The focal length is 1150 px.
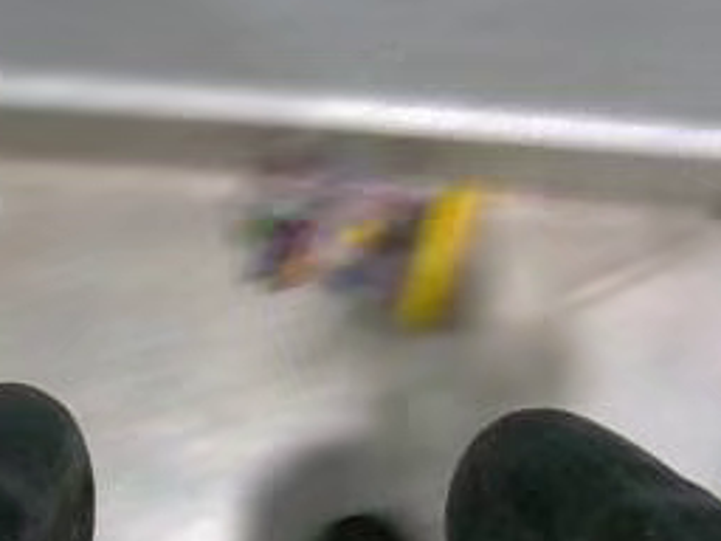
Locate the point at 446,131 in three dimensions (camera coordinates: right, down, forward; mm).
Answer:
(45, -76, 650)

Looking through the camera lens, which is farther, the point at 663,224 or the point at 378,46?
the point at 663,224

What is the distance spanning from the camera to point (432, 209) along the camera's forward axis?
0.69 metres

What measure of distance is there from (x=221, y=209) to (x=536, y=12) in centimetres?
21.9

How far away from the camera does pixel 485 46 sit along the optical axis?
1.842 ft

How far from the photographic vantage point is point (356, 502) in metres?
0.65

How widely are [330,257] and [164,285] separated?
0.10 meters

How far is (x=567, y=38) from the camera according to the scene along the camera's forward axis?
556 mm

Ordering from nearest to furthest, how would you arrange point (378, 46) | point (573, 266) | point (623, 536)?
point (623, 536)
point (378, 46)
point (573, 266)

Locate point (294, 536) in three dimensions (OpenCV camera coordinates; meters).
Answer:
(-0.038, 0.152, 0.641)

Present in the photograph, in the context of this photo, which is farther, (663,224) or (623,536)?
(663,224)

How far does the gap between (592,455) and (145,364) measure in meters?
0.56

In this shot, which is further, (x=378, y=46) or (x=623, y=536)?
(x=378, y=46)

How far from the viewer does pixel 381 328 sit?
0.67 meters

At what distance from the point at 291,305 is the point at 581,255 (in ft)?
0.59

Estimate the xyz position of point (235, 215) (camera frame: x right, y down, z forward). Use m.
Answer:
(-0.074, -0.031, 0.662)

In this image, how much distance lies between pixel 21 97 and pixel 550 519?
571 mm

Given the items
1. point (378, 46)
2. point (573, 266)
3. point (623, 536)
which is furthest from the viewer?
point (573, 266)

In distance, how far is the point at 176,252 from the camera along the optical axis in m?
0.65

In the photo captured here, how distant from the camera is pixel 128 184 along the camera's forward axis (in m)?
0.65

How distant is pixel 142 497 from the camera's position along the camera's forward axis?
625 millimetres

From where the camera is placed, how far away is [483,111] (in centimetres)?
64.4
